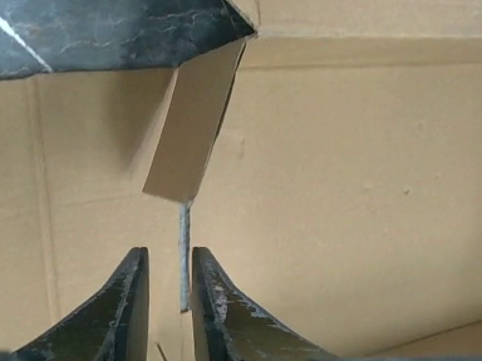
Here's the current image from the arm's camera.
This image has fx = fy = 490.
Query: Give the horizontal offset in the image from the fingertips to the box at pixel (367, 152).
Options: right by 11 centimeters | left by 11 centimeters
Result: right by 11 centimeters
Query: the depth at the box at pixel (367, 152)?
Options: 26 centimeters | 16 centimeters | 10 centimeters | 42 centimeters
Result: 26 centimeters
